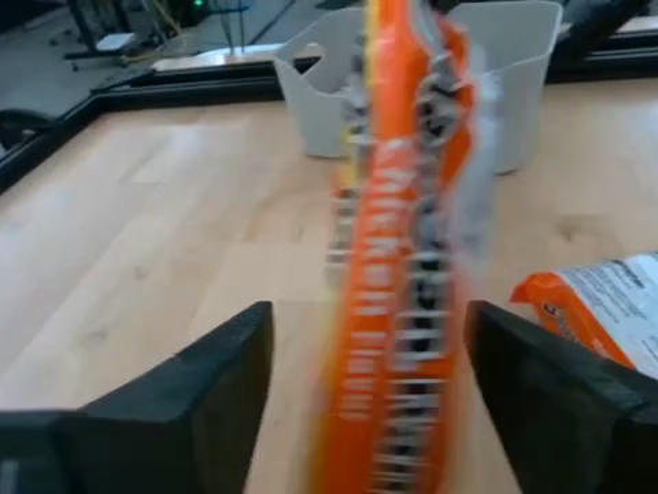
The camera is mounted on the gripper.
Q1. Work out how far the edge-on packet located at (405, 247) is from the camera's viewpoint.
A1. 0.086 meters

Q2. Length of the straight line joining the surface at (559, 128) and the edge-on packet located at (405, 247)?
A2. 0.325 meters

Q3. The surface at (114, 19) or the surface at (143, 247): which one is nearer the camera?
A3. the surface at (143, 247)

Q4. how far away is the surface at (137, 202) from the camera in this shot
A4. 0.354 meters

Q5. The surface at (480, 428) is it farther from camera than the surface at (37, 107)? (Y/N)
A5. N

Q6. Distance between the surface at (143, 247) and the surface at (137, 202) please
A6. 0.064 meters

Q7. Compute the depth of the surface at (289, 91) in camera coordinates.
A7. 0.329 meters

